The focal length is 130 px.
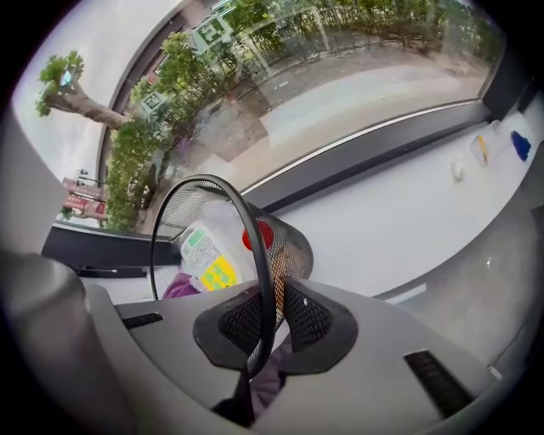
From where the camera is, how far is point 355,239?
0.866 feet

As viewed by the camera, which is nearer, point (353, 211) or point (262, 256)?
point (262, 256)

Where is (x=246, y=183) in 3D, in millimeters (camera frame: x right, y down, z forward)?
(-92, -100, 375)

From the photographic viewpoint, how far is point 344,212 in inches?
11.20

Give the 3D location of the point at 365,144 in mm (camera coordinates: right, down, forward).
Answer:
(207, -168, 239)

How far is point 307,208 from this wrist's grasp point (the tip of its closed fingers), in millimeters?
247

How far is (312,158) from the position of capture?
0.293 metres

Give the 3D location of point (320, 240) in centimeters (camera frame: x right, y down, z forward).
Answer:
(10.5, 5.6, 30.0)

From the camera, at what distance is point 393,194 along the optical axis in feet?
0.777

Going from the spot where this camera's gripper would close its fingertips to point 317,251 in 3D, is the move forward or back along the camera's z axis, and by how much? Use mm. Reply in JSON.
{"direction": "forward", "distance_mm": 191}

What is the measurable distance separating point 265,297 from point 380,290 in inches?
11.50

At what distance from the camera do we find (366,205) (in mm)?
264

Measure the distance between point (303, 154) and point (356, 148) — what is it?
12.8 cm

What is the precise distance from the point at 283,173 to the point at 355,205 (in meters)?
0.194

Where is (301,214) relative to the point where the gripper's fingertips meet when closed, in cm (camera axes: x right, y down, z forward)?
(7.1, -6.0, 22.4)

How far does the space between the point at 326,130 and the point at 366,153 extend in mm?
124

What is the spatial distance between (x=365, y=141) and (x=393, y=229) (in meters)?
0.214

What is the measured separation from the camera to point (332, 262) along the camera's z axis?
27.6 centimetres

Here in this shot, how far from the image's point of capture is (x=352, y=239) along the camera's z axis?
267 mm

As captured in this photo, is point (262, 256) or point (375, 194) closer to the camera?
point (262, 256)

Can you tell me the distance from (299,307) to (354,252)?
241 mm

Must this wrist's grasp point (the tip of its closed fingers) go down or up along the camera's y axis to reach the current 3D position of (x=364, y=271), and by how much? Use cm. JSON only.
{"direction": "down", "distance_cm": 6.9}

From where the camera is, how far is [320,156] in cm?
28.4

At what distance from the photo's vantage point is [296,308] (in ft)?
0.274

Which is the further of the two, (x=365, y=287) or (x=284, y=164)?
(x=284, y=164)
